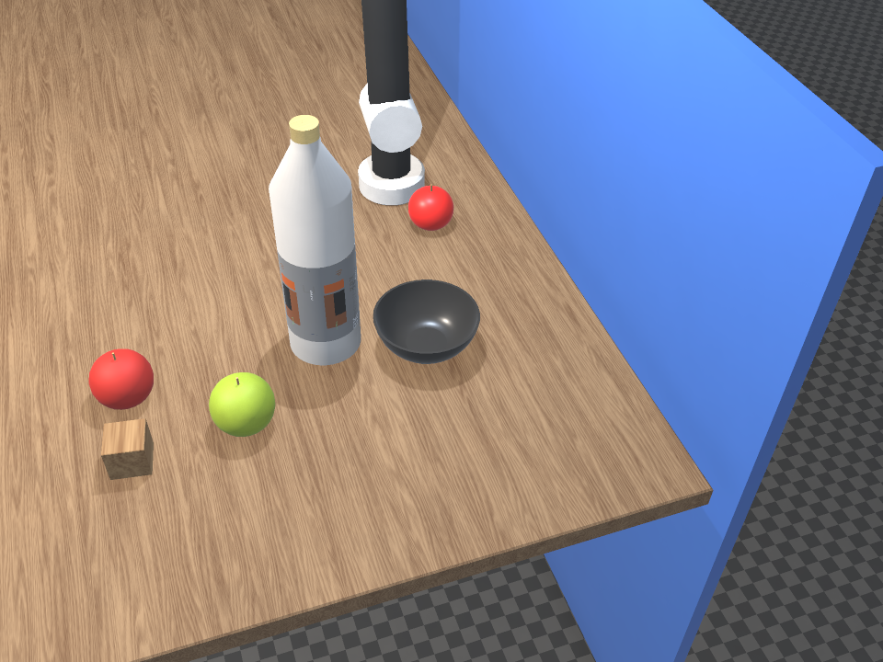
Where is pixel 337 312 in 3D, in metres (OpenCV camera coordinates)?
(-0.120, -0.022, 1.083)

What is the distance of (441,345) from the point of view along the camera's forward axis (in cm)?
115.9

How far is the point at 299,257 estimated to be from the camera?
1020 mm

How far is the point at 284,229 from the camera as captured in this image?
1.001 metres

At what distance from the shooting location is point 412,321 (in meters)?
1.183

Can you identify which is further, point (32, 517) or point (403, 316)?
point (403, 316)

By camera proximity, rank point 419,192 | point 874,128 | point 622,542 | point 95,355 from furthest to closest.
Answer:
point 874,128 → point 622,542 → point 419,192 → point 95,355

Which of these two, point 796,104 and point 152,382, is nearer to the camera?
point 796,104

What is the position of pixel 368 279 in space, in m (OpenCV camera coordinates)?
(-0.097, -0.068, 1.249)

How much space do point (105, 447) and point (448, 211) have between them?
1.822ft

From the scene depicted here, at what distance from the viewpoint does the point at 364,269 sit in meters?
1.263

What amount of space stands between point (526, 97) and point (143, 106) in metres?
0.643

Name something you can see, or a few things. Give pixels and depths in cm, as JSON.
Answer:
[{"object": "bowl", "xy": [426, 320], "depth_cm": 118.6}, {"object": "cube", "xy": [127, 449], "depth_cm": 98.6}]

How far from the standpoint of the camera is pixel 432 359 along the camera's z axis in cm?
109.9

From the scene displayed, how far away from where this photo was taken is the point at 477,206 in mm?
1367

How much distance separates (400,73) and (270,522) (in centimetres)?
61.4

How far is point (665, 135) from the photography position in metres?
1.010

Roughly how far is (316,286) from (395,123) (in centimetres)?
33.5
